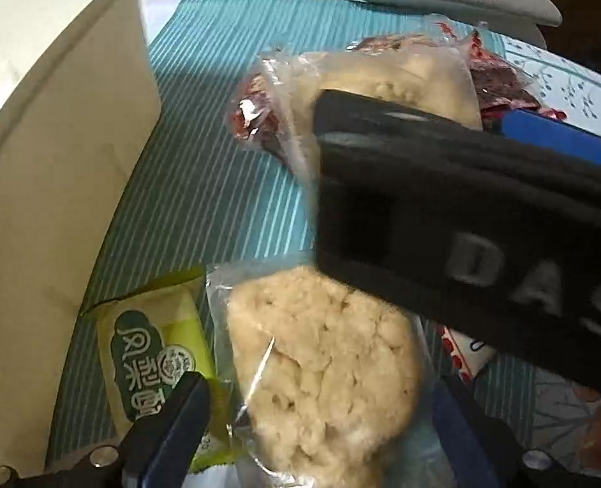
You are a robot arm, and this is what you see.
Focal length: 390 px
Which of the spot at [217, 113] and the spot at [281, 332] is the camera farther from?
The spot at [217, 113]
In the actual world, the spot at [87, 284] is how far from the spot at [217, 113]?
Approximately 10.1 centimeters
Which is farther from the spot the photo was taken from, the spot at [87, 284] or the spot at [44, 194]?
The spot at [87, 284]
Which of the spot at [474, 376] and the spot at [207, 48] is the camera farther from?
The spot at [207, 48]
